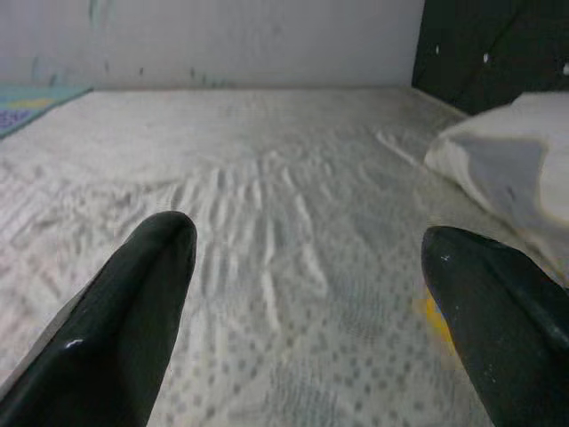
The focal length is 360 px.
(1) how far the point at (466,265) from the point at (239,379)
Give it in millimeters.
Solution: 289
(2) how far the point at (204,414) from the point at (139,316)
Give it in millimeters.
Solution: 273
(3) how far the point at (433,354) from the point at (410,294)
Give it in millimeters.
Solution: 84
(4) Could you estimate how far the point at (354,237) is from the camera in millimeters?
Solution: 527
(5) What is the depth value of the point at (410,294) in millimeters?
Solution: 423
